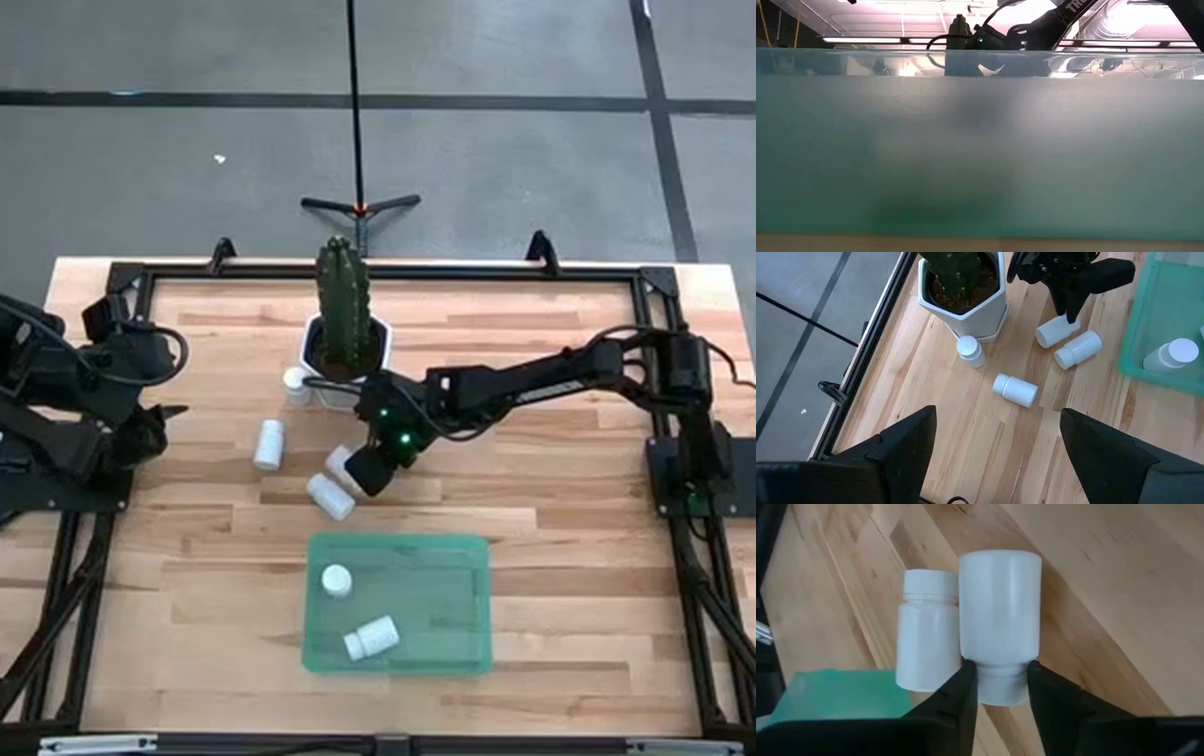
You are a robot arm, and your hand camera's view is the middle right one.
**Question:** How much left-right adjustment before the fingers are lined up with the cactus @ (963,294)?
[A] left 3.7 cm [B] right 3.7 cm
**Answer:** [A]

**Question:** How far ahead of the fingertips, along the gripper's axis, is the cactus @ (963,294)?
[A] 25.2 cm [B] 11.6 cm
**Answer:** [A]

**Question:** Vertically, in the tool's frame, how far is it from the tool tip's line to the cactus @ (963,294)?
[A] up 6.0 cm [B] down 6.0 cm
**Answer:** [A]

